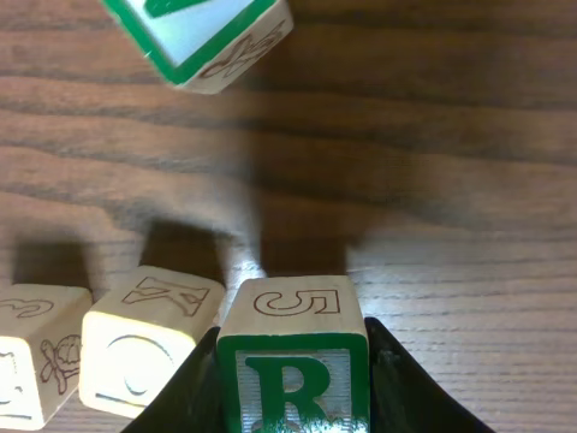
> Compute the depth of pixel (278, 354) in camera coordinates. Report lengths in centimetres. Number only.
7.9
> which one closer to camera, pixel (364, 85) or pixel (197, 392)?
pixel (197, 392)
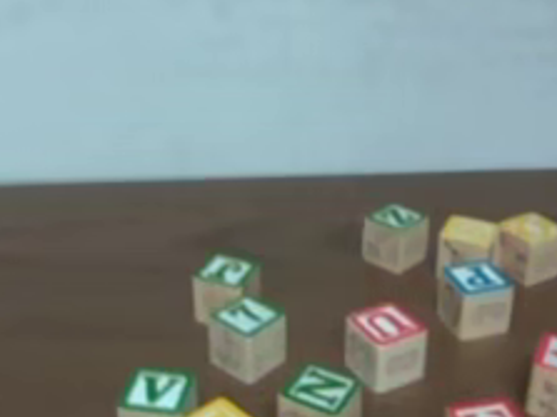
> Compute the depth of pixel (380, 138) in camera coordinates. Report lengths in centimetres. Number only.
63.9
> which one closer to camera, pixel (16, 285) or pixel (285, 121)?
pixel (16, 285)
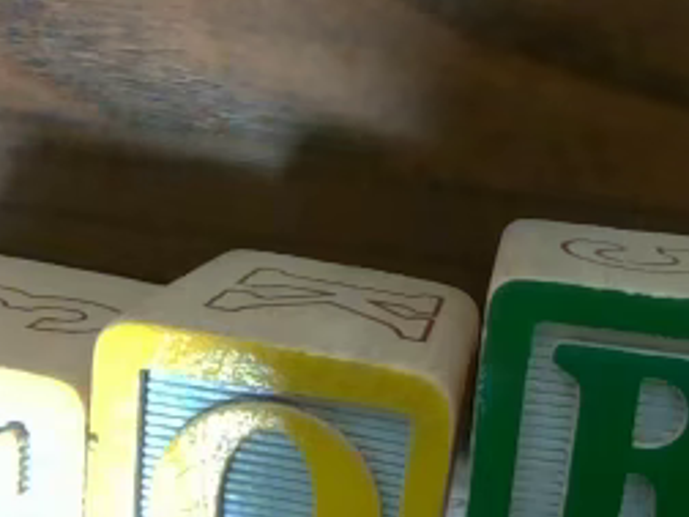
> Compute the depth of pixel (75, 351) in camera coordinates. Report lengths in centimetres. Number only.
8.4
> which one closer to camera, pixel (121, 25) or pixel (488, 474)?
pixel (488, 474)
